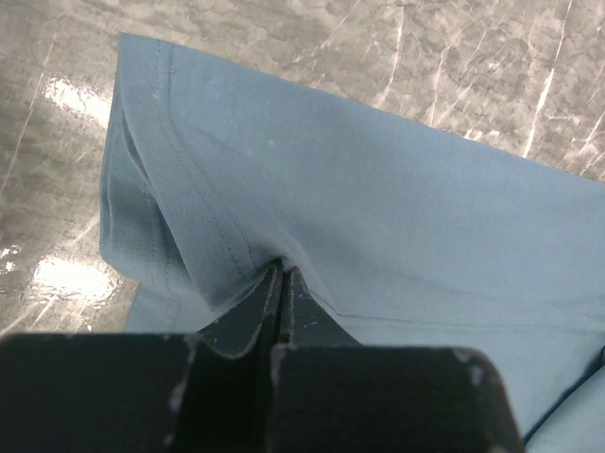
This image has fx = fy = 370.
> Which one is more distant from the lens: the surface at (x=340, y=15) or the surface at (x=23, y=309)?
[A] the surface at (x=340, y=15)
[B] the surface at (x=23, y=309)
A
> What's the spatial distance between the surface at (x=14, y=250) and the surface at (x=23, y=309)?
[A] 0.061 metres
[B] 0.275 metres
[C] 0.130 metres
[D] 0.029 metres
D
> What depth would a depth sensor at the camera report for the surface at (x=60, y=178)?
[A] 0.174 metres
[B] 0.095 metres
A
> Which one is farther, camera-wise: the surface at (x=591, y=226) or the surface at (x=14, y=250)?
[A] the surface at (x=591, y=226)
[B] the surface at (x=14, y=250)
A
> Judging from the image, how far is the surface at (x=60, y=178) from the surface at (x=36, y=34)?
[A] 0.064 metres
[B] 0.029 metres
A
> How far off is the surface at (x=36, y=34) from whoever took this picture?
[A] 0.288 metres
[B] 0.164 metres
B
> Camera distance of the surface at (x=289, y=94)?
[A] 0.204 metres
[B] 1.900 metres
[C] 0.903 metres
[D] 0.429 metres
A
